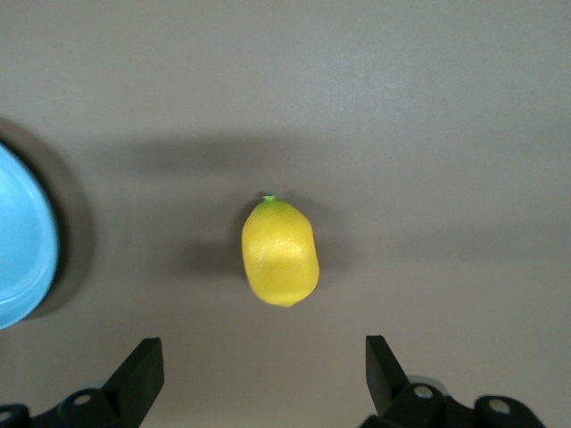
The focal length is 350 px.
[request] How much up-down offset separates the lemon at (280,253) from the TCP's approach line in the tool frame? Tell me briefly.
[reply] Around 0.021 m up, I think.
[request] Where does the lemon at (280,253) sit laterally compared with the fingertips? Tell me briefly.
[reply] Probably 0.007 m right.
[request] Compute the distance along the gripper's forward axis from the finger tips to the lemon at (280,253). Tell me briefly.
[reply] 0.095 m from the fingertips.
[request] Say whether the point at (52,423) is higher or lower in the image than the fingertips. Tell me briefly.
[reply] In the image, the point at (52,423) appears lower than the fingertips.
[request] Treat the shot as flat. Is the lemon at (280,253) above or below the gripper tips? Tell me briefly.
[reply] In the shot, the lemon at (280,253) is above the gripper tips.
